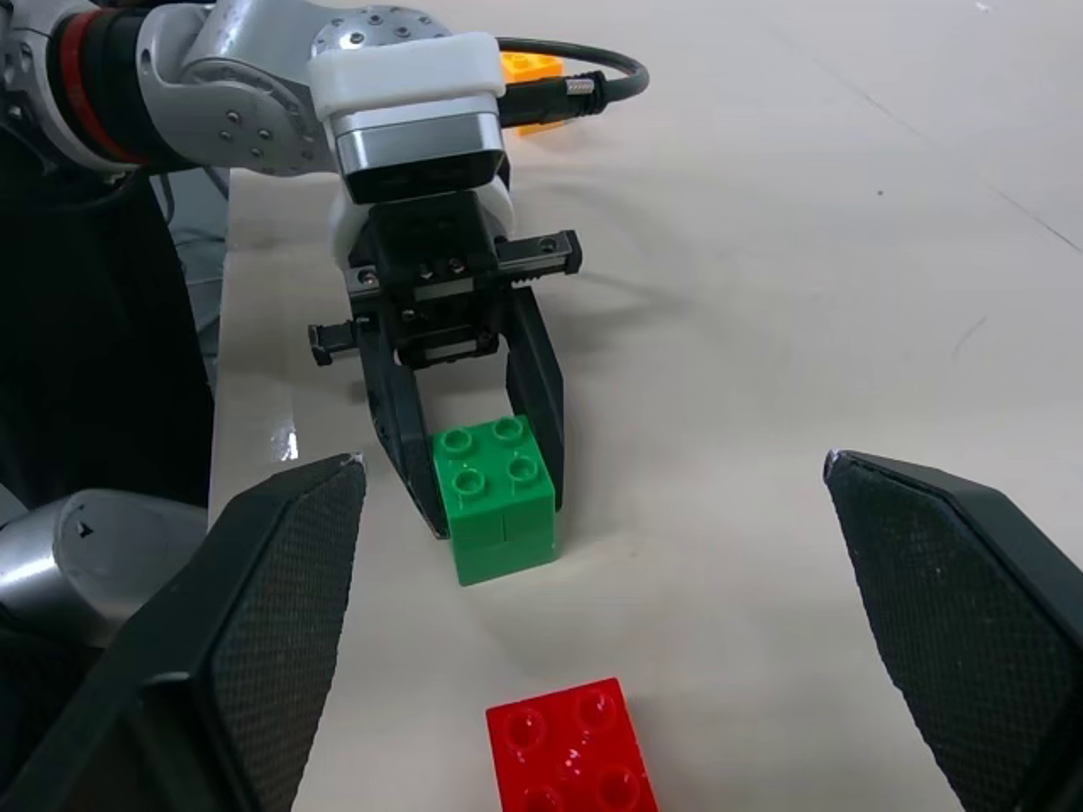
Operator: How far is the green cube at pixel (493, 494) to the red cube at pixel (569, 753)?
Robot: Roughly 6.7 cm.
